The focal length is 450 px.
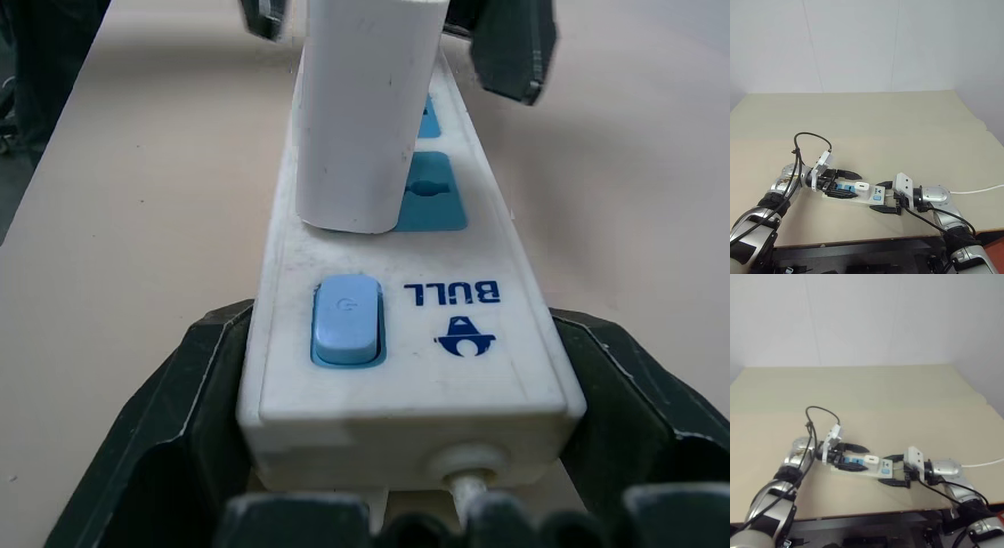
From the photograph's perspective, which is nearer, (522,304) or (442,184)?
(522,304)

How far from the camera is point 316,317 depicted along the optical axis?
75 millimetres

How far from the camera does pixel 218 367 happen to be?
6.7 cm

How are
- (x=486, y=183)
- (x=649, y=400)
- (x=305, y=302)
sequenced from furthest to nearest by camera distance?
(x=486, y=183) > (x=305, y=302) > (x=649, y=400)

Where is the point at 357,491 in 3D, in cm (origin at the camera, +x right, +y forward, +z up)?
(0.0, 8.1, -3.9)

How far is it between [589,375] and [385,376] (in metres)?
0.032

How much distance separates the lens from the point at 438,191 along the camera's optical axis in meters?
0.103

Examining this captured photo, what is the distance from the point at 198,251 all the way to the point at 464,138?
0.081m

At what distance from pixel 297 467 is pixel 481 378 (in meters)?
0.034

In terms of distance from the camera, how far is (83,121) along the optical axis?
0.183 m

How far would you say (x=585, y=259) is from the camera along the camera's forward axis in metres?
0.136

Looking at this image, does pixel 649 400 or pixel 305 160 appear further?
pixel 305 160

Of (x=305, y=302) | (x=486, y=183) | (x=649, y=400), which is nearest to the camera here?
(x=649, y=400)

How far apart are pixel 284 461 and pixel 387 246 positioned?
4.3 centimetres

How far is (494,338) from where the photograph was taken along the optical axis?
0.075 m

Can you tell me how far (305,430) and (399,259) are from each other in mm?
36

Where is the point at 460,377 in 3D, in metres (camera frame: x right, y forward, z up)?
(0.016, 0.071, -0.016)

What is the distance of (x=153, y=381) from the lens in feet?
0.214

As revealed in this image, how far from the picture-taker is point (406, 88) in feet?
0.240

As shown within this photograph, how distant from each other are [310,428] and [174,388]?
0.066 ft

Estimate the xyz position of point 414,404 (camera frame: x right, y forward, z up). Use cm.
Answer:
(0.8, 6.8, -2.0)

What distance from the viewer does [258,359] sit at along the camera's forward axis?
2.84 inches

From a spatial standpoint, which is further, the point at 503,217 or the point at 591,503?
the point at 503,217
